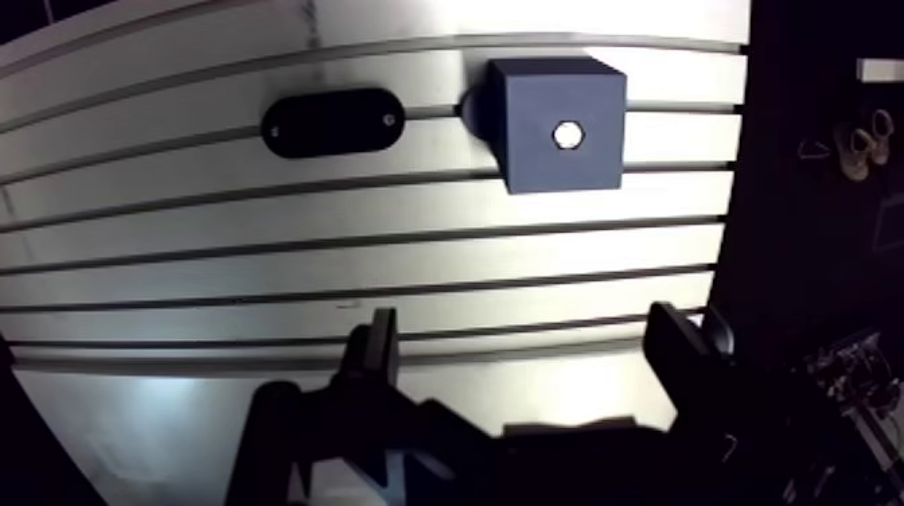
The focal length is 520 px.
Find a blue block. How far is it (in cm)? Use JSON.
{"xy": [556, 125], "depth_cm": 29.2}
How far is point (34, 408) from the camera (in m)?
0.515
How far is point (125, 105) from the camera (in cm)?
34.3
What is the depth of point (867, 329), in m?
1.687
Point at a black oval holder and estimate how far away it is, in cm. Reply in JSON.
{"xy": [332, 123], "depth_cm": 34.8}
